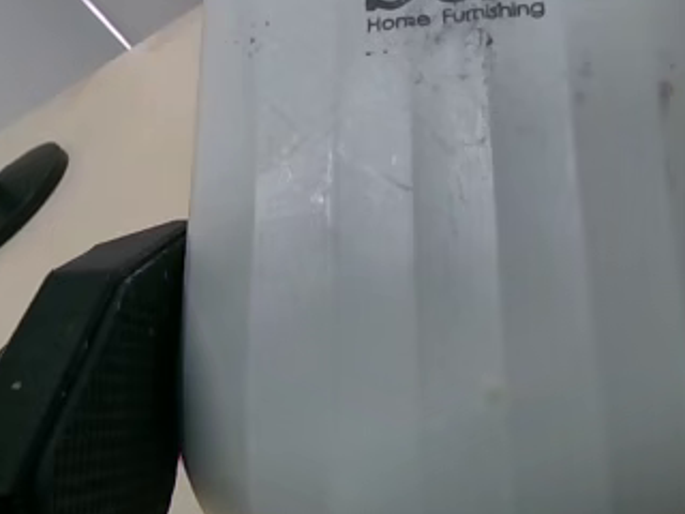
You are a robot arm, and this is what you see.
- How much is the distance from the spot at (339, 127) to the white ribbed plastic soap case at (482, 262)?
[A] 0.01 meters
[B] 0.02 meters
- [B]
- What is the depth value of the white ribbed plastic soap case at (482, 262)?
[A] 0.07 meters
[B] 0.34 meters
[C] 0.20 meters
[D] 0.12 meters
- [A]
- Tell me the distance between the camera and the spot at (656, 106).
[A] 0.08 meters
[B] 0.04 meters
[C] 0.01 meters
[D] 0.02 meters
- [A]
- I'd like the distance from the camera to the spot at (583, 138).
[A] 0.08 meters
[B] 0.02 meters
[C] 0.15 meters
[D] 0.04 meters
- [A]
- Depth to the spot at (382, 174), please.
[A] 0.08 meters
[B] 0.15 meters
[C] 0.04 meters
[D] 0.02 meters
- [A]
- What's the 3D distance the spot at (328, 384) to the spot at (382, 174) (m)?
- 0.02 meters
